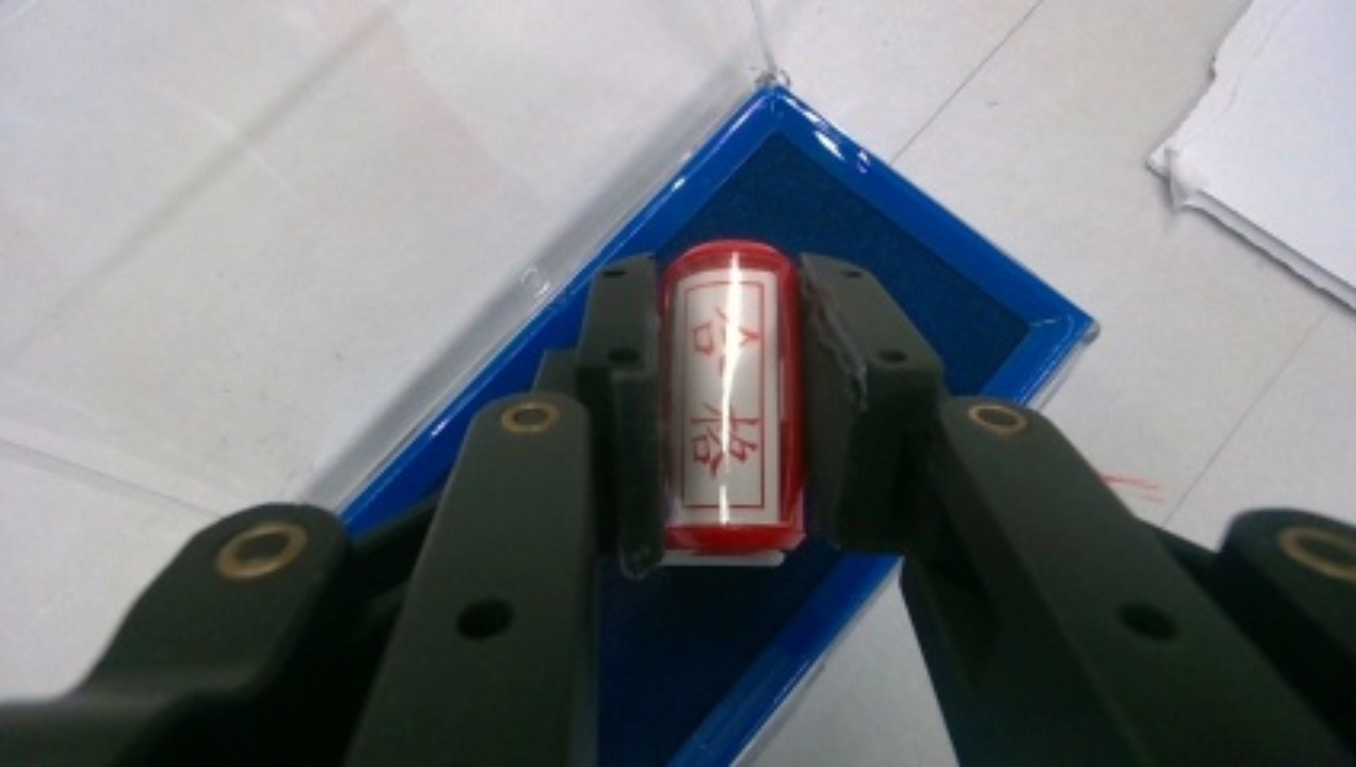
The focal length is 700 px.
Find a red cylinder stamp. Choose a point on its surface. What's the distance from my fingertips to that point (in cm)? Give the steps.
Where the fingertips would meet: at (708, 353), depth ≈ 10.8 cm
Red cylinder stamp: at (730, 397), depth ≈ 10.3 cm
Forward = object depth - fingertip depth = 10.3 - 10.8 = -0.5 cm
Right of the fingertips ≈ 0.3 cm
Down from the fingertips ≈ 0.7 cm
Straight-line distance = √(forward² + right² + down²) = √((-0.5)² + 0.3² + 0.7²) = 0.9 cm
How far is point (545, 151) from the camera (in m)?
0.164
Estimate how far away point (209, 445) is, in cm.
15.1
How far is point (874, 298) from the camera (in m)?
0.099
